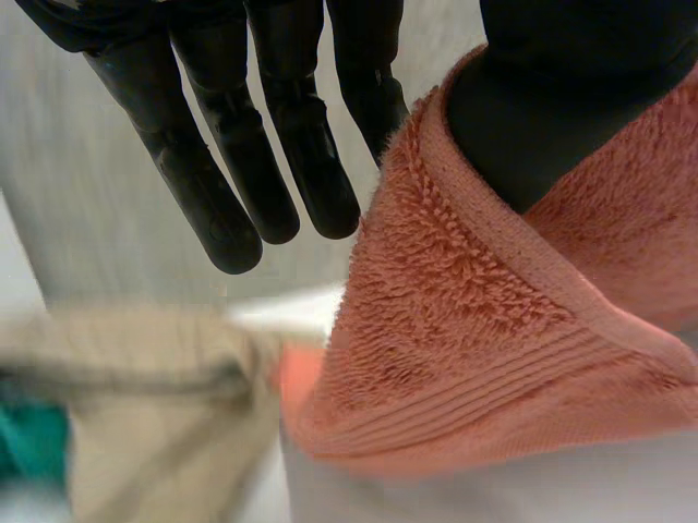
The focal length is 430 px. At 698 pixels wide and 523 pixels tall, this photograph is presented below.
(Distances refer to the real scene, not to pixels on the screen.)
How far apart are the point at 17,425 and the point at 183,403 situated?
10.4 centimetres

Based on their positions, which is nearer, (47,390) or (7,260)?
(47,390)

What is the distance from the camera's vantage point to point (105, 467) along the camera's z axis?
28.9 cm

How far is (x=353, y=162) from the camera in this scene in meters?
0.680

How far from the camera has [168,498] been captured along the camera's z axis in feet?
0.968

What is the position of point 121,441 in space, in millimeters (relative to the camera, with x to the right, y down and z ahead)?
(-163, 126, 303)

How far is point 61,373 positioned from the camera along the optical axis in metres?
0.301

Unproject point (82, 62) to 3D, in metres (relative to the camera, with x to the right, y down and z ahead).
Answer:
(-0.368, -0.279, 0.583)

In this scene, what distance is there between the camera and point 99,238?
2.101 feet

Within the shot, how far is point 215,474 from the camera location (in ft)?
1.012

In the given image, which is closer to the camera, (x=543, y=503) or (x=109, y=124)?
(x=543, y=503)

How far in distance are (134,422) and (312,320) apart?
30.0cm

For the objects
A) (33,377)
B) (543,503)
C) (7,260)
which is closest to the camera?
(543,503)

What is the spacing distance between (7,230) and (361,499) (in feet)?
2.021

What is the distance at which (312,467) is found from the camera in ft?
1.007

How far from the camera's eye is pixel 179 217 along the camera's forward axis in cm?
65.3

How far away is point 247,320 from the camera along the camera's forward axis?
653mm

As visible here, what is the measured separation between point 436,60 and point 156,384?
0.602 metres

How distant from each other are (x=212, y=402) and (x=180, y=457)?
4.6cm

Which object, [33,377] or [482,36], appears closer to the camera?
[33,377]

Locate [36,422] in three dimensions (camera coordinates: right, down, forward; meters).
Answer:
(-0.212, 0.107, 0.287)

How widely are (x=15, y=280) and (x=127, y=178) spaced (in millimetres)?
205

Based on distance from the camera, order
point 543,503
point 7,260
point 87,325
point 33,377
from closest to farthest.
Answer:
point 543,503, point 33,377, point 87,325, point 7,260
